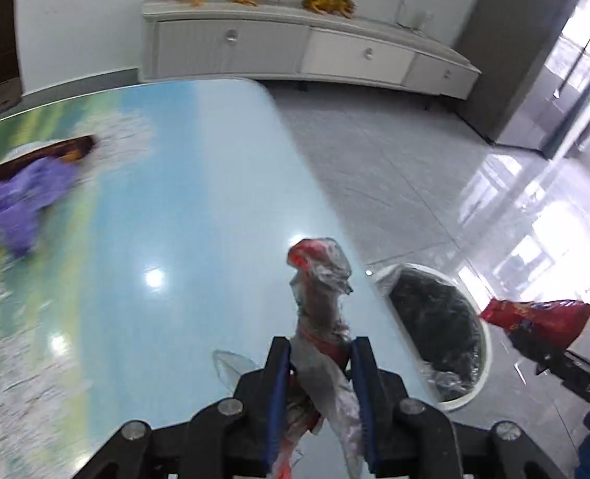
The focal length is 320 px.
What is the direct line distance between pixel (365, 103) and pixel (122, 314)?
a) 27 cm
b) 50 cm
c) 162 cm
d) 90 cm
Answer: c
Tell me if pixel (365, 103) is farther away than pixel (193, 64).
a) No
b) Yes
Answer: b
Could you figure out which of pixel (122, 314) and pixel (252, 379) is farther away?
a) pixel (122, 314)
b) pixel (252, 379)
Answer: a
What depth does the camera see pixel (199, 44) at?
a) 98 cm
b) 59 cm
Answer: a
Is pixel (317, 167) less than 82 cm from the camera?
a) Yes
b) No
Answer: b
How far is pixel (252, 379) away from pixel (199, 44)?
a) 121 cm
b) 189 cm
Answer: a
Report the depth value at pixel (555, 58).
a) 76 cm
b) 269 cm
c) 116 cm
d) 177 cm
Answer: c
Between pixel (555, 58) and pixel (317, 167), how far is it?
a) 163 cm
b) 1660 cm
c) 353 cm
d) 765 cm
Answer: a
